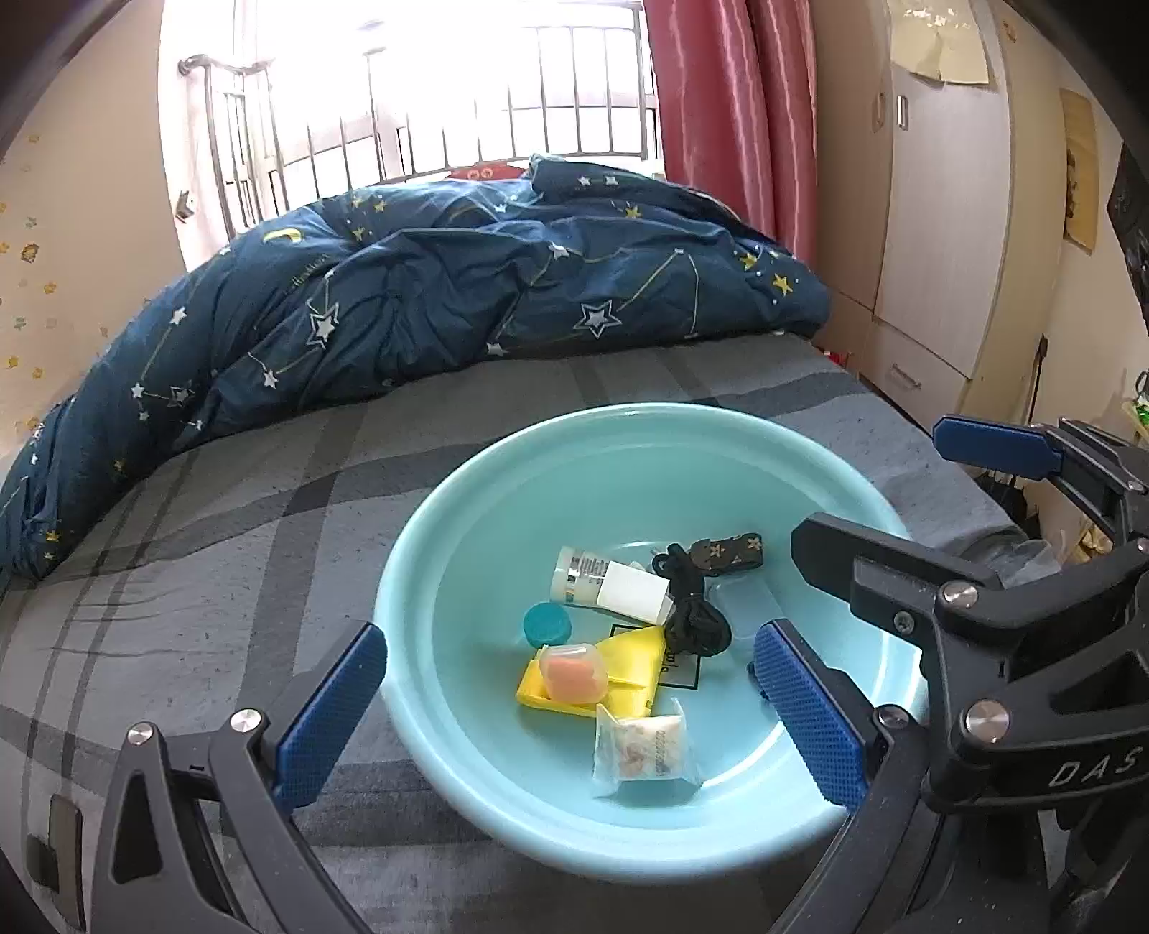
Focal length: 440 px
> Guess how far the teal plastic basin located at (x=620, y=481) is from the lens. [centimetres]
Somewhere near 30.0 centimetres.
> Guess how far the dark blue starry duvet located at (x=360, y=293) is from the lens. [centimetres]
Somewhere near 44.0 centimetres.
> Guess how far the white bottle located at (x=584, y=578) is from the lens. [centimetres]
Somewhere near 27.0 centimetres.
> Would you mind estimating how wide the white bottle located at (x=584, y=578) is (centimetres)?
It measures about 2.9 centimetres.
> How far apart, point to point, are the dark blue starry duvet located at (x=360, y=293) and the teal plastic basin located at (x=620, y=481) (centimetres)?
Roughly 38.7 centimetres in a straight line.
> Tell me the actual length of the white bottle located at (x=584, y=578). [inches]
Roughly 2.9 inches.
